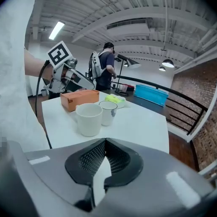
<question>In this picture, how far from the camera is the orange box near (80,100) (centimeters)? Reply in plain English.</question>
<answer>The orange box near (80,100) lies at roughly 35.9 cm from the camera.</answer>
<question>Estimate, in the real 3D scene, the distance from the orange box near (80,100) to the thin-rimmed cup near (108,113). Report lengths in centimeters. Reply in plain English.</question>
<answer>The real-world distance between the orange box near (80,100) and the thin-rimmed cup near (108,113) is approximately 21.4 cm.</answer>
<question>I'd like the distance from the camera to the plain white mug near (89,120). Report lengths in centimeters. Reply in plain English.</question>
<answer>The plain white mug near (89,120) appears at a camera distance of 18.1 cm.</answer>
<question>Where along the depth axis is the thin-rimmed cup near (108,113), counting from the camera (centimeters)? Reply in plain English.</question>
<answer>The thin-rimmed cup near (108,113) sits 24.5 cm from the camera.</answer>
<question>Is distance camera to pixel (139,120) smaller than 70 cm?</question>
<answer>yes</answer>
<question>Pixel (127,52) or pixel (58,119), farther from camera? Reply in plain English.</question>
<answer>Between pixel (127,52) and pixel (58,119), the more distant from the lens is pixel (127,52).</answer>
